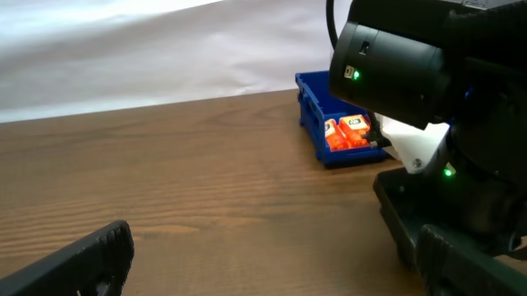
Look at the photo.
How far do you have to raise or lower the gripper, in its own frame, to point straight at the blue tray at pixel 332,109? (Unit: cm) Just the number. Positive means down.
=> 12.1
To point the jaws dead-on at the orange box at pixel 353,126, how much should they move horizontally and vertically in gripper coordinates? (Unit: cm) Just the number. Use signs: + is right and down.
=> (10.1, 10.3)
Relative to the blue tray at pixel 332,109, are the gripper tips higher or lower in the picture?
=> lower
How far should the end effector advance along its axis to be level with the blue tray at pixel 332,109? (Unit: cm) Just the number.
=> 42.0
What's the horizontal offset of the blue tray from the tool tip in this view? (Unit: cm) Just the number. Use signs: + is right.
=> 8.6
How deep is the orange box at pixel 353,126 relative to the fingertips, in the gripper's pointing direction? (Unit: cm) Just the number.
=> 31.2
